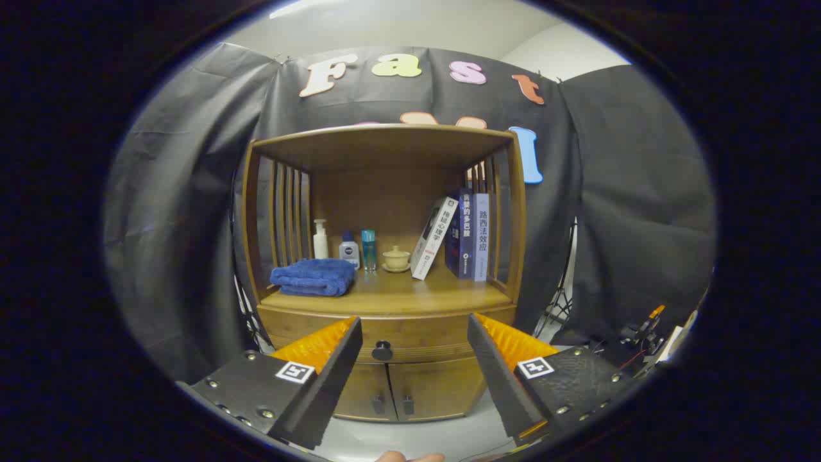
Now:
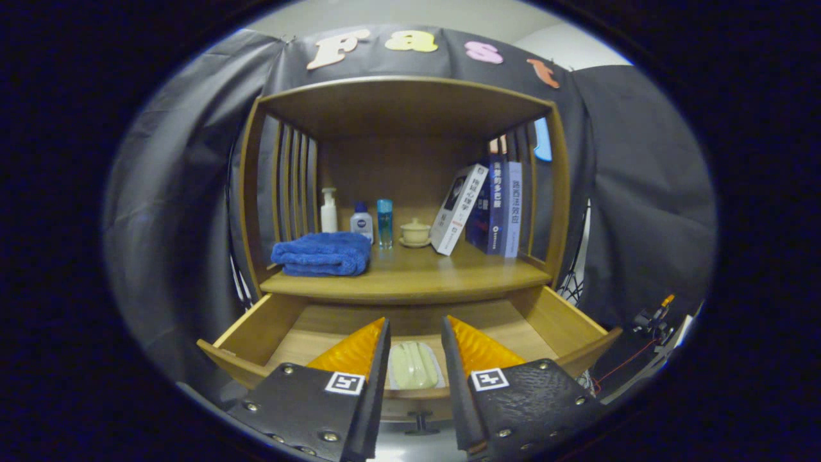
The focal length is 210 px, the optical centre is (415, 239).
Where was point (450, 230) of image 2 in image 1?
[423, 257]
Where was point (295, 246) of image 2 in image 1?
[289, 271]
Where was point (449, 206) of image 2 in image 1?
[425, 235]
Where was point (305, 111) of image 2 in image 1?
[295, 152]
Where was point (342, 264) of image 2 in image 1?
[327, 287]
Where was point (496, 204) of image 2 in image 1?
[466, 233]
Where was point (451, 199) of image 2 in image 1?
[427, 228]
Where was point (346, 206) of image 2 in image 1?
[336, 234]
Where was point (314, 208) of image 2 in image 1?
[308, 236]
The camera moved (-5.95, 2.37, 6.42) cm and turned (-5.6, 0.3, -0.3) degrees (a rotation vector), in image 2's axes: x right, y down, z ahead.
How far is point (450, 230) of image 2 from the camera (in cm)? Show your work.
Same point in image 1: (423, 257)
Lens distortion: small
Without the rotation = (423, 257) rotated by (5.6, -0.3, 0.3) degrees = (422, 236)
Shift in x = 422 - 450 = -28 px
Pixels from centre = 422 - 415 = 7 px
Depth = (focal length * move right - pixels from centre * move ahead) / shift = (210 * (-5.95) - 7 * 6.42) / (-28) = (-1249.5 - 44.94) / (-28) = -1294.44 / (-28) = 46.2 cm
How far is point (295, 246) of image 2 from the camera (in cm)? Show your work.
Same point in image 1: (289, 271)
Lens distortion: too large to triangulate
Depth by eye ≈ 33.5 cm
